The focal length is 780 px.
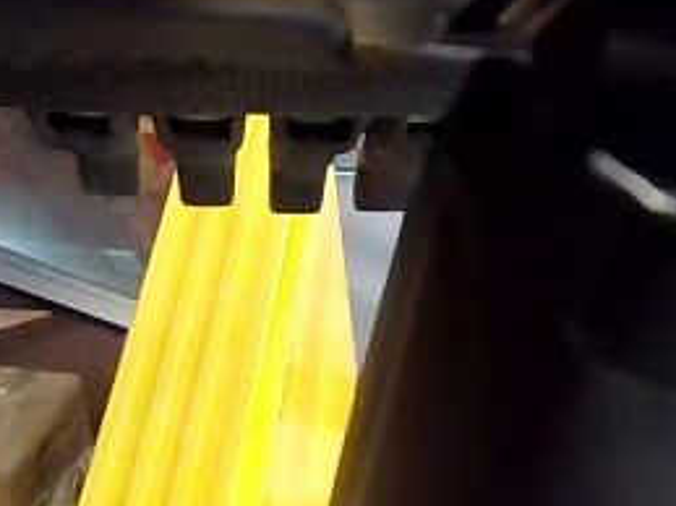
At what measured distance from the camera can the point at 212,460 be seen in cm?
22.6

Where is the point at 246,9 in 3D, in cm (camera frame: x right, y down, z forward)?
(-0.6, -1.6, 5.4)

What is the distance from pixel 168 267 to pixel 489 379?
0.216m

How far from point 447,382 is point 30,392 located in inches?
15.46

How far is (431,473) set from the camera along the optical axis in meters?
0.058

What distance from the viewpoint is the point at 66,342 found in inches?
19.31

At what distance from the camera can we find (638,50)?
5.3cm

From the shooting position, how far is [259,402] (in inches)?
9.26

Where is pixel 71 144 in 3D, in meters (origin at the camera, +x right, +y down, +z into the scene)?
(-0.037, -0.015, 0.107)

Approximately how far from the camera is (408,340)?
0.203 feet

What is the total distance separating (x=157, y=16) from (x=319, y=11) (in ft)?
0.037

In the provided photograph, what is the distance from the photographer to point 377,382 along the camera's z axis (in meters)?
0.067

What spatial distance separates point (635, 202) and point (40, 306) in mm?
526

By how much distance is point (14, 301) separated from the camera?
20.54 inches

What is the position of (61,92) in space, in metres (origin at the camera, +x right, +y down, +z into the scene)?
(-0.026, -0.015, 0.073)

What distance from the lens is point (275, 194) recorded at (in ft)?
0.431

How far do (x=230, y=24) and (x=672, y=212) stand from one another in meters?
0.031
